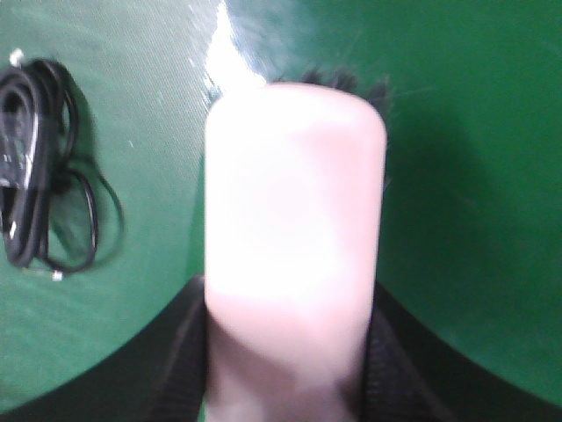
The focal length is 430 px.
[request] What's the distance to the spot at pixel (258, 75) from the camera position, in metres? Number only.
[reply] 0.211
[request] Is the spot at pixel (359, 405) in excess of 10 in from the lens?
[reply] no
